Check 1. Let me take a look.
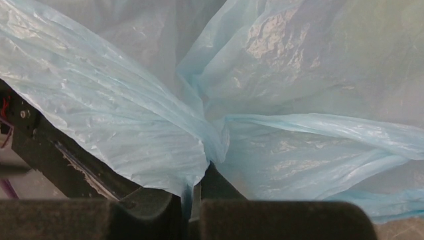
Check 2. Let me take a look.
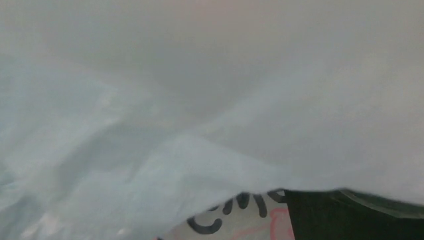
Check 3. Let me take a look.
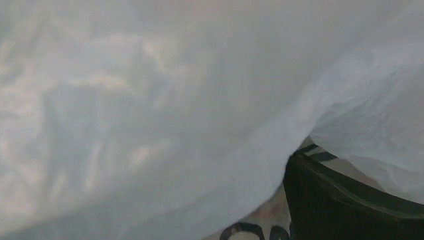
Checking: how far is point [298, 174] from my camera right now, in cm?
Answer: Somewhere near 11.8 cm.
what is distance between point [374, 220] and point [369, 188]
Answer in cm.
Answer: They're about 2.9 cm apart.
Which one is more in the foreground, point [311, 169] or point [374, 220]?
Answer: It looks like point [374, 220] is nearer.
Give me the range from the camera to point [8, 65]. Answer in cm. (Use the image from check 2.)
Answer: Around 19.1 cm.
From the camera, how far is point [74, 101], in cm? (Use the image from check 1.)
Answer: Maybe 16.0 cm.
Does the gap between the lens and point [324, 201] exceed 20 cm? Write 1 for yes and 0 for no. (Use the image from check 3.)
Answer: 0
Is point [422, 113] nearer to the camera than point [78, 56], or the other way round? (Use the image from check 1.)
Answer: Point [78, 56].
